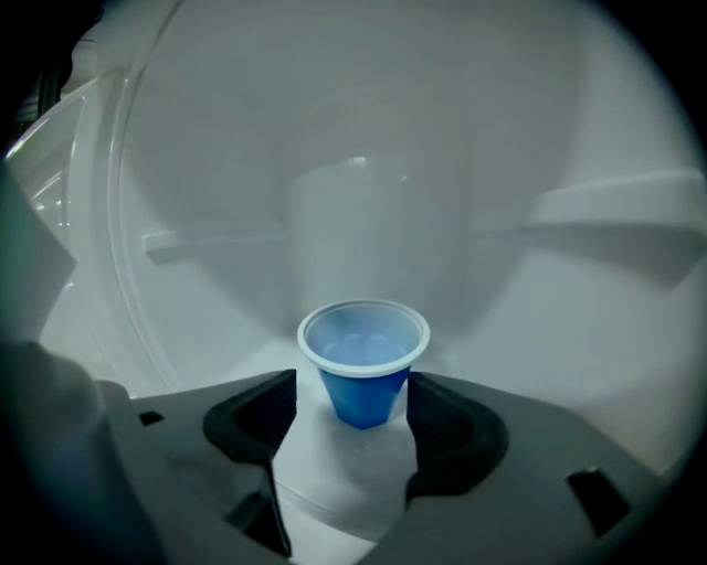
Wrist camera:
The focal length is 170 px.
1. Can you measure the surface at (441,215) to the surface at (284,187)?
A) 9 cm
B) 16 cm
B) 16 cm
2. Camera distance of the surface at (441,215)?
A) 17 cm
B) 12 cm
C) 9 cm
B) 12 cm
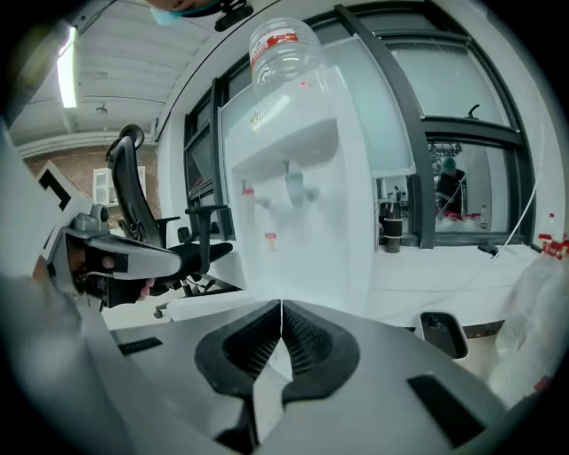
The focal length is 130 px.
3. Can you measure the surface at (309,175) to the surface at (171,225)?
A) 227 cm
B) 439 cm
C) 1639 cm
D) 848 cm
A) 227 cm
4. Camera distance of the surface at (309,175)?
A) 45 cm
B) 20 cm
B) 20 cm
